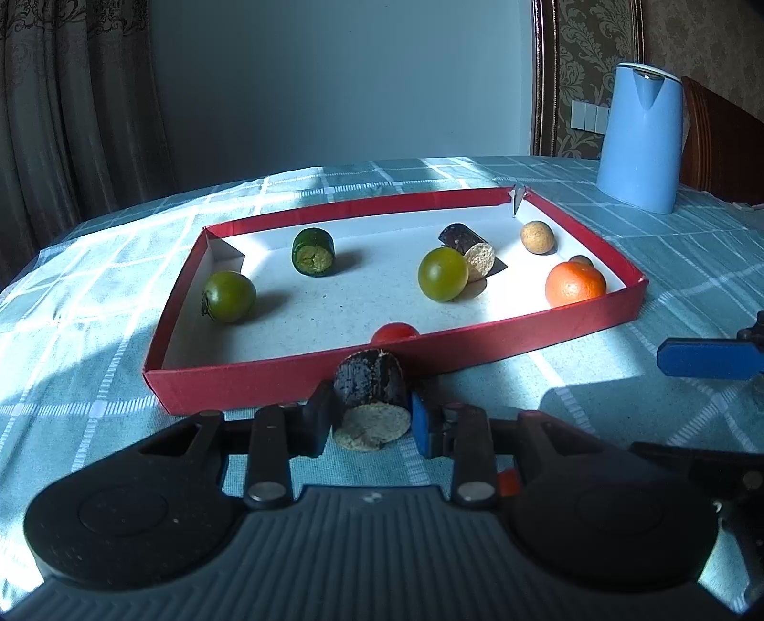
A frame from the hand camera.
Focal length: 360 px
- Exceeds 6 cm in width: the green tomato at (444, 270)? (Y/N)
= N.
